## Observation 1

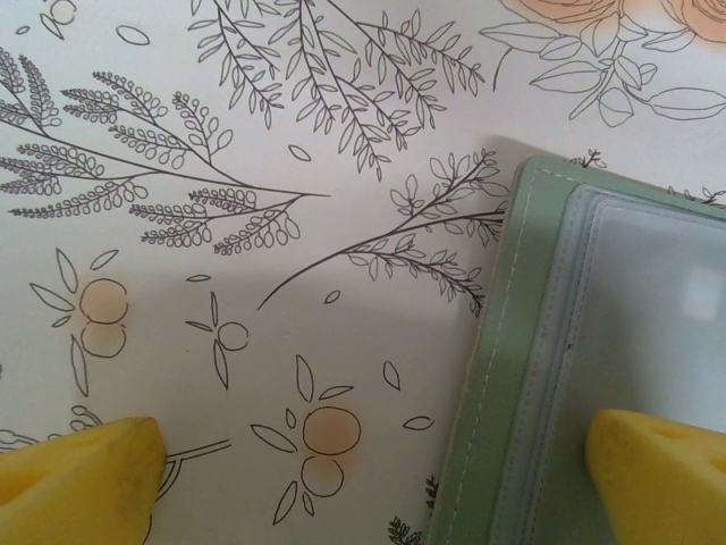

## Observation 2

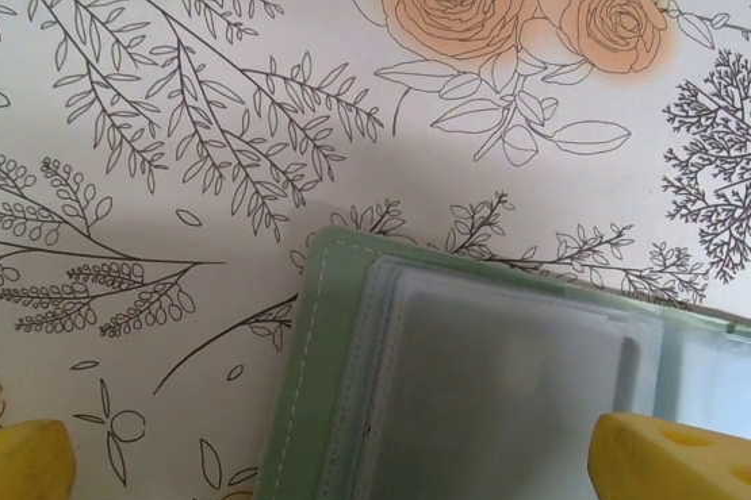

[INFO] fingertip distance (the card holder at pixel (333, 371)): 0.6 inches
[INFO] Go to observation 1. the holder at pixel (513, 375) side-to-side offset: right by 1.1 inches
